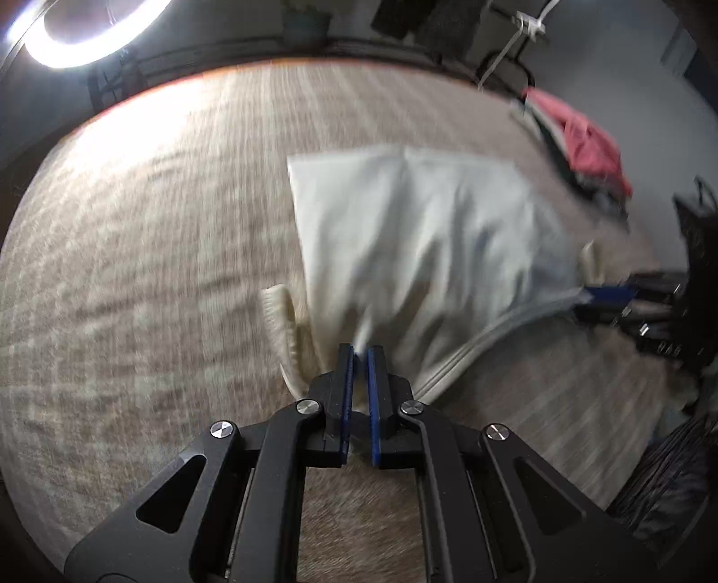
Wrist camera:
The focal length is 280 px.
Prompt: How far is pixel (554, 441) from me, looking through this camera?
Response: Pixel (554, 441) sits about 15 cm away.

Prompt: How far off is pixel (536, 468) from whoever took this picture?
Response: Close to 5 cm.

Prompt: For this photo, is pixel (378, 400) or pixel (482, 260) closer to the camera?
Response: Pixel (378, 400), by the look of it.

